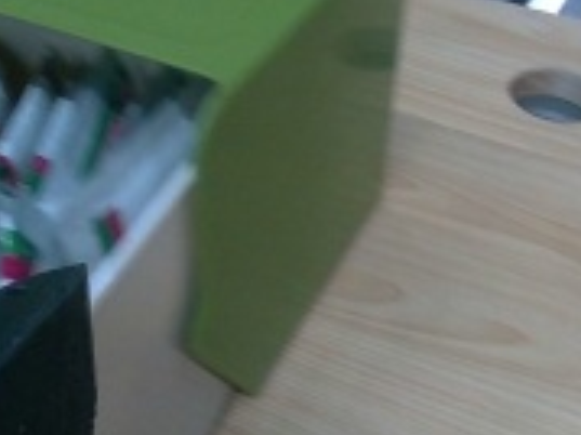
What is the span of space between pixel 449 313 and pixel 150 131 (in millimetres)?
145

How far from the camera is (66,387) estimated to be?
0.082 meters

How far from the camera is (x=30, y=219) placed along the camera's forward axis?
181 mm

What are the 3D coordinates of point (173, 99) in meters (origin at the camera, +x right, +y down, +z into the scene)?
(-0.031, -0.031, 0.191)

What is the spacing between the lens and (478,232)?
0.307m

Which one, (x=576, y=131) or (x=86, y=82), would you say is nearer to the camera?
(x=86, y=82)

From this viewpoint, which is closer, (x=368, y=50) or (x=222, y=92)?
(x=222, y=92)

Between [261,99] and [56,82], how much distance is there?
0.283 feet

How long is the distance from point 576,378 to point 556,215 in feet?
0.284

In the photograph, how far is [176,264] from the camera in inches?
6.48

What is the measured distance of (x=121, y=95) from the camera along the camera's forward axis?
20.8cm

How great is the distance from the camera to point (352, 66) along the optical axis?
229 millimetres

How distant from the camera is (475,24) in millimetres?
435

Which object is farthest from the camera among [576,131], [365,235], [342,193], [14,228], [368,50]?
[576,131]

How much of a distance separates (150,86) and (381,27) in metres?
0.085

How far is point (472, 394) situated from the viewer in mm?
249

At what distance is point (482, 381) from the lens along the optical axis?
0.828 ft

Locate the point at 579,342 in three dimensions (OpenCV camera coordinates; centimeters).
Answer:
(11.0, 4.8, 26.4)

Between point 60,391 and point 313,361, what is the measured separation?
185 mm

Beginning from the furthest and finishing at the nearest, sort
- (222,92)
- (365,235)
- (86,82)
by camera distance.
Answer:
(365,235), (86,82), (222,92)

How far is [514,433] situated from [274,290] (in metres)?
0.097

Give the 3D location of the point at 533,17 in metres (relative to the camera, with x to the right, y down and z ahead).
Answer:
(0.148, -0.120, 0.439)

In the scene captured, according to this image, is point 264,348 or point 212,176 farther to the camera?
point 264,348
